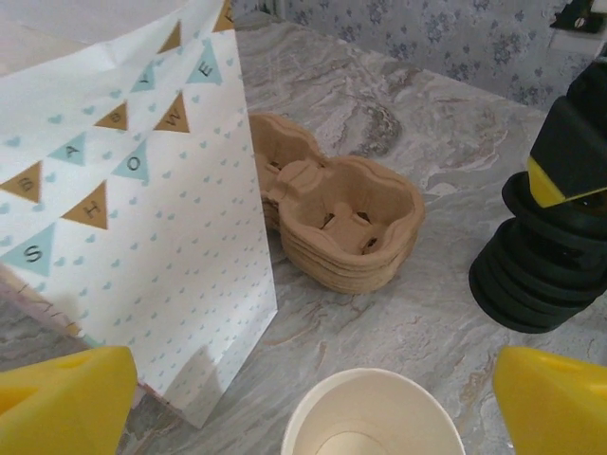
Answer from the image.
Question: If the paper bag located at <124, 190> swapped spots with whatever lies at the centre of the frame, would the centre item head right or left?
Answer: left

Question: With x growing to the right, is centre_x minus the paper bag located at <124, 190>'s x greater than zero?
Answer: yes

